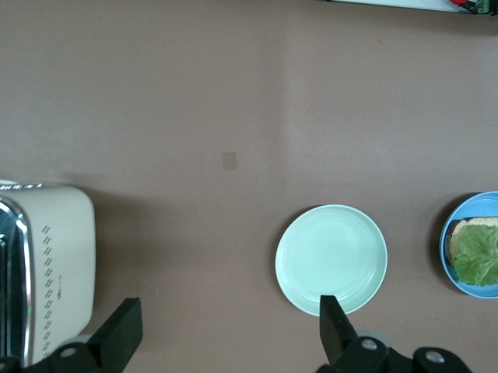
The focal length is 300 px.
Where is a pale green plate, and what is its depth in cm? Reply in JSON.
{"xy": [332, 250], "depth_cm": 53.4}
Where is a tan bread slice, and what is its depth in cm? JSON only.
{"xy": [452, 241], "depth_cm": 54.0}
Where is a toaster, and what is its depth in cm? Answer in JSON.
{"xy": [47, 221], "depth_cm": 36.4}
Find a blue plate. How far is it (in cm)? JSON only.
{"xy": [481, 205], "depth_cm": 55.3}
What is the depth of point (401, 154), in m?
0.543
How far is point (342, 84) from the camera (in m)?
0.526
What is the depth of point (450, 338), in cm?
57.1
